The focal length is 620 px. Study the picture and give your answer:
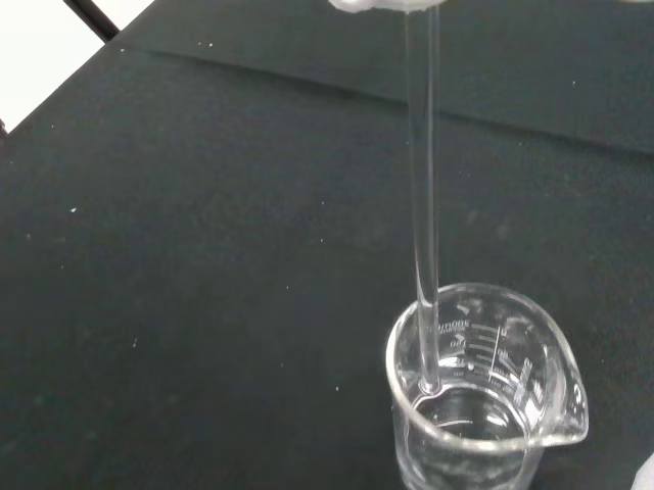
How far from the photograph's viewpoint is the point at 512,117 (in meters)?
0.446

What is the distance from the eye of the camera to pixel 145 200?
1.412 ft

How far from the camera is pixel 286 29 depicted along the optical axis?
0.540 meters

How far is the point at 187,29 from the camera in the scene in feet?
1.822

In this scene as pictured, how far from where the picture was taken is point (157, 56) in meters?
0.533

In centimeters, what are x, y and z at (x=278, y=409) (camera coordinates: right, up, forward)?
(-2.7, -8.6, 32.8)

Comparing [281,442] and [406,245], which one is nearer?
[281,442]

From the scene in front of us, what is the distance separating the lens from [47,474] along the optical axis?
319 mm

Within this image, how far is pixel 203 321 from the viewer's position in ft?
1.200

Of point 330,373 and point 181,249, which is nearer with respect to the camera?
point 330,373

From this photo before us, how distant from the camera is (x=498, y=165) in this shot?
16.49 inches

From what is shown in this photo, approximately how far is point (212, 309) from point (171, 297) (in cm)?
2.8

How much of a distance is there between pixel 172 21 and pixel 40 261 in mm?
269

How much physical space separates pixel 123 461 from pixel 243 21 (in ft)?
1.273

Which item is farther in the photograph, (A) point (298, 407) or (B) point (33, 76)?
(B) point (33, 76)

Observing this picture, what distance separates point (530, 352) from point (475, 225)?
0.146m

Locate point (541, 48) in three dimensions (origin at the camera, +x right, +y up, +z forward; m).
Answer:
(0.164, 0.154, 0.491)
